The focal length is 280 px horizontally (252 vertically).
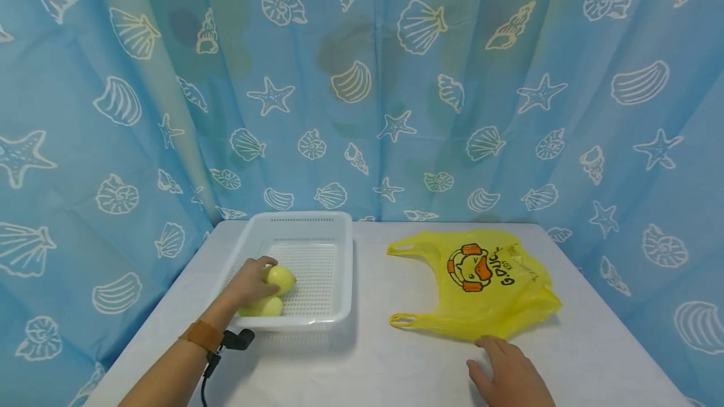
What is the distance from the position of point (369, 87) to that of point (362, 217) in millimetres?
413

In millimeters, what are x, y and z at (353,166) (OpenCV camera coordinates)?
(-7, -115, 759)

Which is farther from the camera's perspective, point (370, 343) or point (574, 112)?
point (574, 112)

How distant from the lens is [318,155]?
0.743 meters

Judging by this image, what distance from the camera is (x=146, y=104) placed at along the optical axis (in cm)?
59.0

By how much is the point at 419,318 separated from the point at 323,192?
0.447 m

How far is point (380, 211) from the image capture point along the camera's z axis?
85.7 cm

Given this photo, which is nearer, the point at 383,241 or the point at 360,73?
the point at 360,73

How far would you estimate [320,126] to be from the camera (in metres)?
0.696

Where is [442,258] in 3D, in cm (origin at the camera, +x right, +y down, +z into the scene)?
(20.7, 14.4, 66.9)

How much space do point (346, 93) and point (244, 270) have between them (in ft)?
1.543

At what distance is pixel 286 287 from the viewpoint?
0.607 metres

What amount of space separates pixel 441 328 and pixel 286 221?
0.462 m

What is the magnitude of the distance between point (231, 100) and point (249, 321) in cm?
52.8

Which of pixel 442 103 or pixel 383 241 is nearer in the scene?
pixel 442 103

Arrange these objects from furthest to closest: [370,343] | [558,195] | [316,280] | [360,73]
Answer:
[558,195] > [316,280] > [360,73] > [370,343]

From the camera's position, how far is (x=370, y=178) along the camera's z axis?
2.551 ft

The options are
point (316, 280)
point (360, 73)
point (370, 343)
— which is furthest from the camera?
point (316, 280)

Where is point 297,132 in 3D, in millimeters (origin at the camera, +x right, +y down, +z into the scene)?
(-147, -201, 703)

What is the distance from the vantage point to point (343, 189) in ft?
2.646

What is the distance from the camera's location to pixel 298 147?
72.5 cm

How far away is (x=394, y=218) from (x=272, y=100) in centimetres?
49.8

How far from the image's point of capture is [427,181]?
2.537ft
